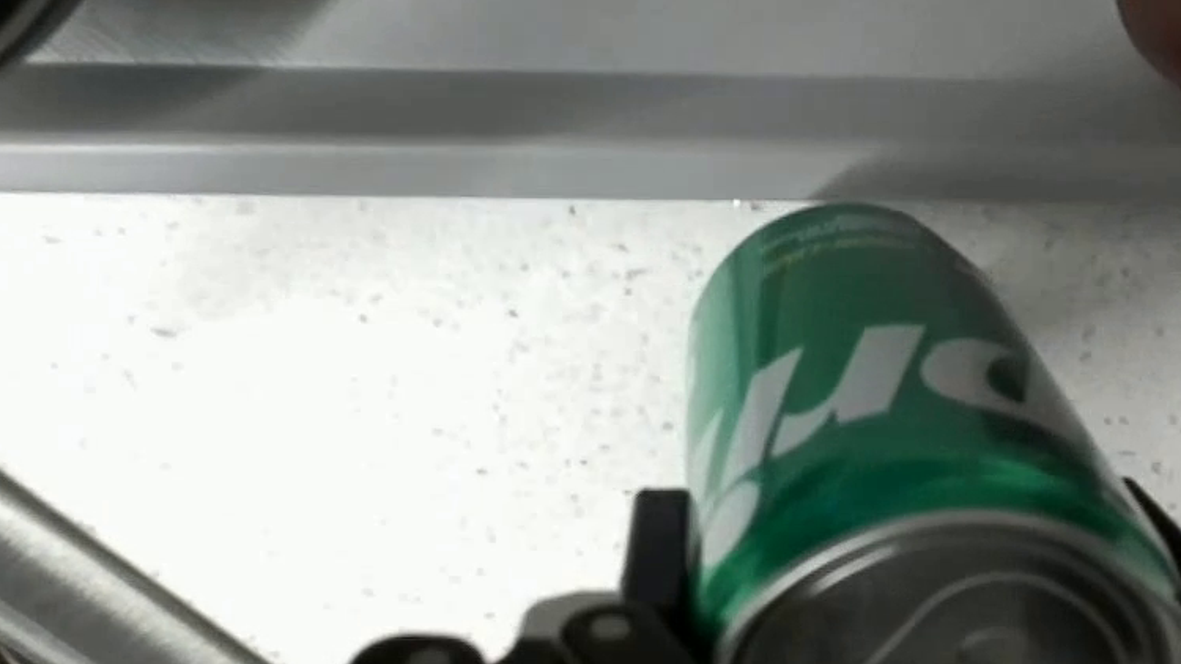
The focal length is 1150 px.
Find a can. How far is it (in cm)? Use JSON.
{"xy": [939, 584], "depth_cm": 12.8}
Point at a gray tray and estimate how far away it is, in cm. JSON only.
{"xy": [555, 33], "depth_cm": 21.7}
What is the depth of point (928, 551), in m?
0.13
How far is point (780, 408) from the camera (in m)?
0.15
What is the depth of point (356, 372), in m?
0.26
